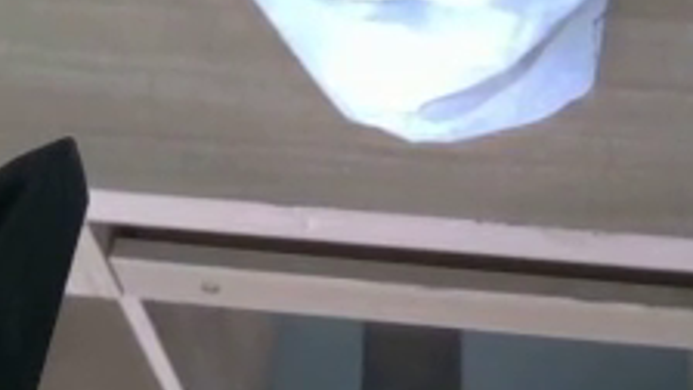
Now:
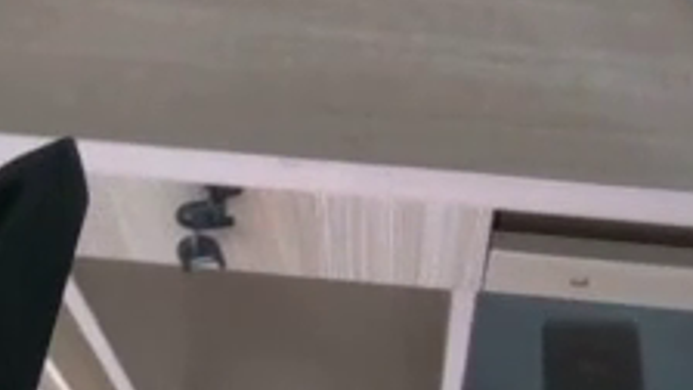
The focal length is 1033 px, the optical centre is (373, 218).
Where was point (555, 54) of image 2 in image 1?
[138, 61]
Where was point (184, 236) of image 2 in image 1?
out of view
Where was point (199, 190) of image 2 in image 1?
out of view
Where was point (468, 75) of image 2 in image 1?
[45, 84]
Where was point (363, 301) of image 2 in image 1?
hidden
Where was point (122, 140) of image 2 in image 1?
out of view
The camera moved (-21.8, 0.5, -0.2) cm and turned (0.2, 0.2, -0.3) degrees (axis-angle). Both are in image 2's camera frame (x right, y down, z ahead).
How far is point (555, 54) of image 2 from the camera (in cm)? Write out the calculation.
Match in image 1: (138, 61)
Lens distortion: small
Corrected for the turn = (138, 61) rotated by (-0.2, -0.2, 0.3) degrees = (135, 63)
Shift in x = 135 - 555 = -420 px
Pixels from centre = 135 - 373 = -238 px
Depth = (focal length * move right - pixels from centre * move ahead) / shift = (1033 * (-21.8) - (-238) * (-0.2)) / (-420) = (-22519.4 - 47.6) / (-420) = -22567 / (-420) = 53.7 cm
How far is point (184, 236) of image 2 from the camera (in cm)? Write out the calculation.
Match in image 1: out of view, so can't triangulate
Estimated depth: about 56.5 cm
